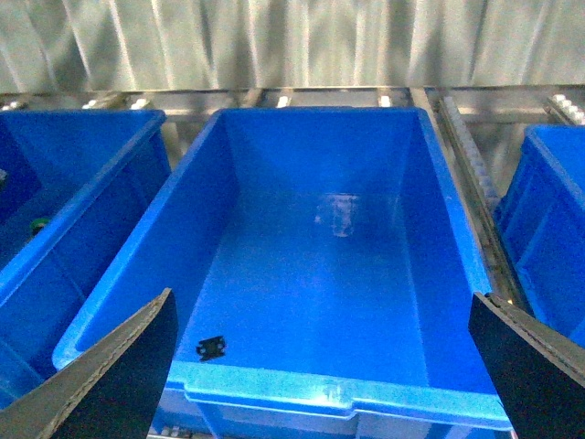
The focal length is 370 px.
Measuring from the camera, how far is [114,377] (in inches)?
2.90

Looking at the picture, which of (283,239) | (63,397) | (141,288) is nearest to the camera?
(63,397)

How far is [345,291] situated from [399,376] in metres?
0.145

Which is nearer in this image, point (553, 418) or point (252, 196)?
point (553, 418)

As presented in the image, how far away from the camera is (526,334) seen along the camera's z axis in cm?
8.1

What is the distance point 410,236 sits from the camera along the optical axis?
58.7cm

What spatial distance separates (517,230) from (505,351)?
21.44 inches

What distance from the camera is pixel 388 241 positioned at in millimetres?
623

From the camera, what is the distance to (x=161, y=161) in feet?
2.074

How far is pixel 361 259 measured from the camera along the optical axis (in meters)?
0.591

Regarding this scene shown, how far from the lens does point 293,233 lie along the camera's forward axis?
2.108 feet

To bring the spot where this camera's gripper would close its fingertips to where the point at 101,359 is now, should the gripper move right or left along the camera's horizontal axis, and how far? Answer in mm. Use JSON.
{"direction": "left", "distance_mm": 47}

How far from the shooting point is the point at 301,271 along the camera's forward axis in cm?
57.4

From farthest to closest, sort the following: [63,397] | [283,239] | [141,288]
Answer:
[283,239], [141,288], [63,397]

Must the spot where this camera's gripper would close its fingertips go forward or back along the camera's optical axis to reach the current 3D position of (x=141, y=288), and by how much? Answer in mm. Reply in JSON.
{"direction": "forward", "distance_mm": 288}

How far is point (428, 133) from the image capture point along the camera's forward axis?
56.8 cm

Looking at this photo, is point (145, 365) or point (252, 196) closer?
point (145, 365)

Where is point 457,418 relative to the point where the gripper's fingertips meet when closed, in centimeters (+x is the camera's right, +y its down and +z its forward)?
(9.9, 10.4, 13.3)

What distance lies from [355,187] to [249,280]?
284 millimetres

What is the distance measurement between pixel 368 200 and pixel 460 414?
0.518m

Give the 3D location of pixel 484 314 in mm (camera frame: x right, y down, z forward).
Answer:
(51, 24, 95)

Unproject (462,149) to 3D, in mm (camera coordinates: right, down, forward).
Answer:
(367, -161, 785)

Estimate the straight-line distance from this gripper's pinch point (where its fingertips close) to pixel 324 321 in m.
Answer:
0.412

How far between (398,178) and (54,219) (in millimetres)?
553

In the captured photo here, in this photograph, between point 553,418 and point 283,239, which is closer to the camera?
point 553,418

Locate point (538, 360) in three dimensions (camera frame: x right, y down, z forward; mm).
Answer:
(53, 29, 77)
